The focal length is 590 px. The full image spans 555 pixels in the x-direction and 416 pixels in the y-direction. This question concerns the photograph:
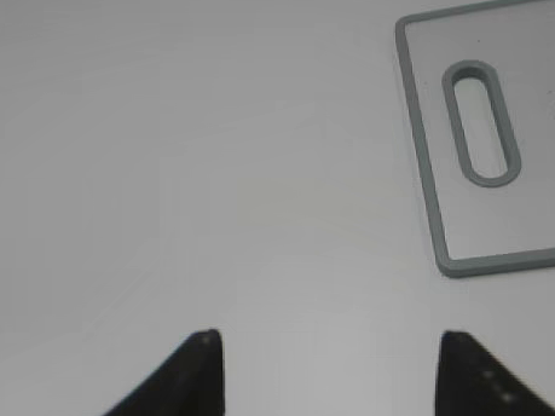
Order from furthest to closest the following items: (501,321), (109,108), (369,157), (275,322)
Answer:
(109,108) → (369,157) → (275,322) → (501,321)

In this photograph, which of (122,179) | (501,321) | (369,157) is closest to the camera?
(501,321)

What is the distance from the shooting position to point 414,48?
46.0cm

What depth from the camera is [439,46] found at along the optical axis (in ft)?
1.49

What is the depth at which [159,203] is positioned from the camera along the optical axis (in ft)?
1.48

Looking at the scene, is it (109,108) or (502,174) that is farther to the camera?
(109,108)

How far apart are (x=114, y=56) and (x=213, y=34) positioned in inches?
3.56

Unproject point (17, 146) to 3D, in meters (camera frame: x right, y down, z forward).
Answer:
(-0.213, -0.050, 0.510)

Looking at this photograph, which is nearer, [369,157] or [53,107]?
[369,157]

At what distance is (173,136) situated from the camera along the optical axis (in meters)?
0.48

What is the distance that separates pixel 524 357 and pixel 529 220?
0.286ft

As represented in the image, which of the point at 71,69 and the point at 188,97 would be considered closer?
the point at 188,97

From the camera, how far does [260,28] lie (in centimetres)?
51.5

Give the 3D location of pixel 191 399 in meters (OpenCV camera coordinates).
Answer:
(-0.014, 0.031, 0.097)

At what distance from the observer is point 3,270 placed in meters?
0.45

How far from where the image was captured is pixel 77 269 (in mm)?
438

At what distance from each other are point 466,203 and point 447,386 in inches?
11.74

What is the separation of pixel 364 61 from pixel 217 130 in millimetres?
129

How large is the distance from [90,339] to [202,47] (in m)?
0.26

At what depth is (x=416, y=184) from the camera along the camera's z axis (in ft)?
1.34

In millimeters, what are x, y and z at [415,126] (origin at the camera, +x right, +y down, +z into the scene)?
(100, -59, 426)

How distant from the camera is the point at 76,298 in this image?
0.43m

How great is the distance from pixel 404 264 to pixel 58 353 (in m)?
0.24
